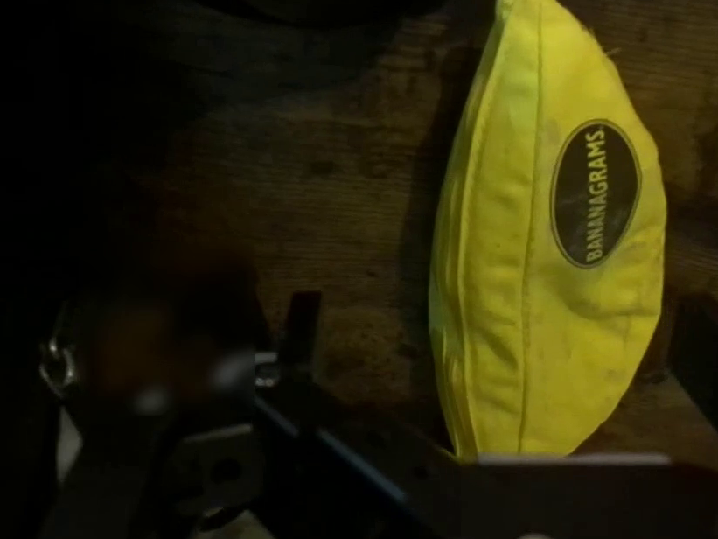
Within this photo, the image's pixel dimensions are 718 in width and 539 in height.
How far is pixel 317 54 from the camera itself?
0.818 feet

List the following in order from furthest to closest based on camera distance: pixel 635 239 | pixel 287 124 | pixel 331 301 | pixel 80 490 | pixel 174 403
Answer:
pixel 331 301, pixel 287 124, pixel 635 239, pixel 174 403, pixel 80 490

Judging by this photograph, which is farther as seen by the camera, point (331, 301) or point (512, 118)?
point (331, 301)

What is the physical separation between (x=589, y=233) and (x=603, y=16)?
3.51 inches

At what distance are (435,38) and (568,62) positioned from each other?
0.060 m

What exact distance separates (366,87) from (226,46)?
2.22 inches

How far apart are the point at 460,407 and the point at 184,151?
15.3cm

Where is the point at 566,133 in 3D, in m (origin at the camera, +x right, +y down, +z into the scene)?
(0.069, -0.045, 0.210)

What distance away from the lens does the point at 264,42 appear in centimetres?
24.8

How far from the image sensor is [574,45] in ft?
0.683

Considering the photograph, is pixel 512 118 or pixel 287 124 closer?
pixel 512 118

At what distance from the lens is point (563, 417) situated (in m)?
0.257

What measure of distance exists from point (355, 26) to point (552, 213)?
104mm

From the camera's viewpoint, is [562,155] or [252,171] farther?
[252,171]

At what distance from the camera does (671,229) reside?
0.273m

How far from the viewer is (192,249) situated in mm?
277

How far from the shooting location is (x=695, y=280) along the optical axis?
0.281 m

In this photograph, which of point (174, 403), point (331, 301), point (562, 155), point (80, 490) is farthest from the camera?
point (331, 301)

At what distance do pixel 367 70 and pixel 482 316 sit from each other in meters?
0.105

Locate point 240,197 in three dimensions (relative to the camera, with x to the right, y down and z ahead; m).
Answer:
(-0.049, -0.030, 0.269)

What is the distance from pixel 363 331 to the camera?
0.289 meters

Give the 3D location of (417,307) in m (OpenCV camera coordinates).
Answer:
(0.026, 0.017, 0.285)

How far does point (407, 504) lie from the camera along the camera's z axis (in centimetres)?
7.8
